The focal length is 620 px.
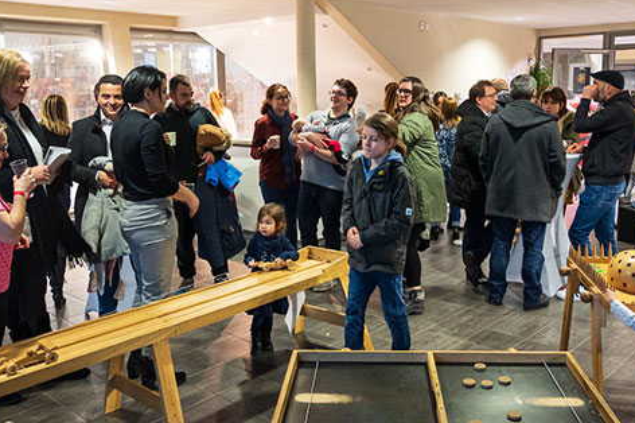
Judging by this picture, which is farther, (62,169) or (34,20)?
(34,20)

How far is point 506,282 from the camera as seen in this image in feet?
15.0

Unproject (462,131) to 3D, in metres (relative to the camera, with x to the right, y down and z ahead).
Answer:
(1.11, -0.62, 4.66)

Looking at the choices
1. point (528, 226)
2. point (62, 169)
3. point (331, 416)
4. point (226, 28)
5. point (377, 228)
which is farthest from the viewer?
point (226, 28)

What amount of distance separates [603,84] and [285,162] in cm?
246

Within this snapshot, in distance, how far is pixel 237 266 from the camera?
5.47 m

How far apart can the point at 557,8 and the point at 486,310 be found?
6.47 meters

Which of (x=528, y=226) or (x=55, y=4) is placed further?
(x=55, y=4)

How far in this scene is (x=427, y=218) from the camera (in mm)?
4303

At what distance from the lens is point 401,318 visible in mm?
3158

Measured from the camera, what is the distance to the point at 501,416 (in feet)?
6.25

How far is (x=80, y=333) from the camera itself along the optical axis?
2600 millimetres

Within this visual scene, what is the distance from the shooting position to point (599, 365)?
2888mm

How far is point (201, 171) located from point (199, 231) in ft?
1.34

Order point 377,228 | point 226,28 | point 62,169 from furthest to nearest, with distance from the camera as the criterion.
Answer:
point 226,28, point 62,169, point 377,228

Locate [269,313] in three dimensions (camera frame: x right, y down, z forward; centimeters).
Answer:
(-28, 60, 368)

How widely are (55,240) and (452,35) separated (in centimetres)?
837

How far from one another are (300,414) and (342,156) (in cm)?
257

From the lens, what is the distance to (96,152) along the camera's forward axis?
12.2ft

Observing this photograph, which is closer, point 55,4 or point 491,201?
point 491,201

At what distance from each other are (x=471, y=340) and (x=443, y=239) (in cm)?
279

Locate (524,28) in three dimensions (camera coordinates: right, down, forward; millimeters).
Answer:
(4090, -3610, 11897)

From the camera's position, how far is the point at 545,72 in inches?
427
